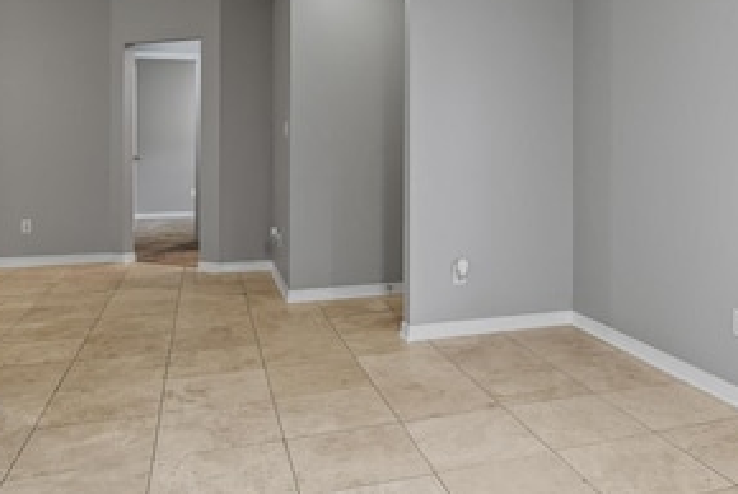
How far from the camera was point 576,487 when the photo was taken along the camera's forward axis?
258 cm

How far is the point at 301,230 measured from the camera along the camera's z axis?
561cm

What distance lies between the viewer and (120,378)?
405 centimetres

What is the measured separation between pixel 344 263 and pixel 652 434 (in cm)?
309

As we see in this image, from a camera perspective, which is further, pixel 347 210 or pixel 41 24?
pixel 41 24

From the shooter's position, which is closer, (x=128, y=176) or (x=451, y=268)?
(x=451, y=268)

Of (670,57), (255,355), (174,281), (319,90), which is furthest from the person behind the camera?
(174,281)

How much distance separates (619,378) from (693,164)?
112 cm

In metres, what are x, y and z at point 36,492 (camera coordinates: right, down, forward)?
(-1.07, 0.79, 2.84)

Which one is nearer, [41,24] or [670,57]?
[670,57]

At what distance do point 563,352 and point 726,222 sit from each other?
1.29 meters

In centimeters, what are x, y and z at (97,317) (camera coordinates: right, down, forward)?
(-172, 41, 537)

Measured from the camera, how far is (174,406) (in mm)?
3603

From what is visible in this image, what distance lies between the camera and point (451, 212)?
4.49 m

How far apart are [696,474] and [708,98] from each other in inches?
65.0

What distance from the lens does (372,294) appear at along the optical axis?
576 centimetres

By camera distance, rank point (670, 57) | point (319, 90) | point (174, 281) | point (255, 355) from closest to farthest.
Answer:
point (670, 57)
point (255, 355)
point (319, 90)
point (174, 281)

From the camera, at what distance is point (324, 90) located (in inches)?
217

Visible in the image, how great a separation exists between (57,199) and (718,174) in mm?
5943

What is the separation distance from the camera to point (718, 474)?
2.58 meters

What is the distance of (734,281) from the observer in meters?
3.14

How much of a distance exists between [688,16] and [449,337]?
91.0 inches

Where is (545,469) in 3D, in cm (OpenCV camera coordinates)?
(65, 79, 273)
